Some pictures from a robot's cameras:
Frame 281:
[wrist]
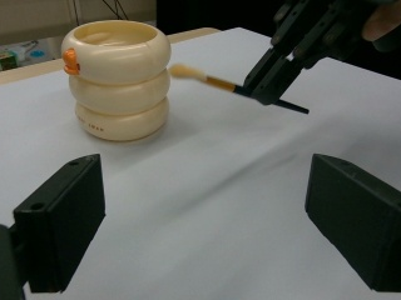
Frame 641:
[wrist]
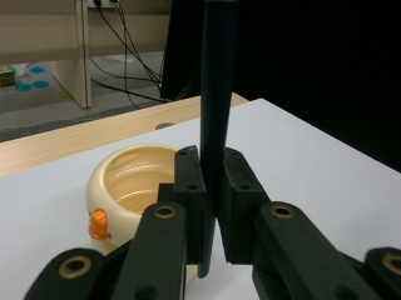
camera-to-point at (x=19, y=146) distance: 376 millimetres
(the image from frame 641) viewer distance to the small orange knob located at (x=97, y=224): 174 millimetres
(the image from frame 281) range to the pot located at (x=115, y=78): 231 millimetres
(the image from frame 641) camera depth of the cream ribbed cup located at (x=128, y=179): 240 millimetres
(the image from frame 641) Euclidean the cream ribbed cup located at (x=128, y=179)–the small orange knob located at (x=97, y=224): 70 millimetres
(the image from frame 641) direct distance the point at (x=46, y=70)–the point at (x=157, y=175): 2153 millimetres
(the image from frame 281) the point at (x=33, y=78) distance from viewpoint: 378 millimetres
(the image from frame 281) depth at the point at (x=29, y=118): 301 millimetres
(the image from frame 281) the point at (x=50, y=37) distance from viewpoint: 1433 millimetres
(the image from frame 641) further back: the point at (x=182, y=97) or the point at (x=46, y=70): the point at (x=46, y=70)
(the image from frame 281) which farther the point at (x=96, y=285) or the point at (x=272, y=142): the point at (x=272, y=142)
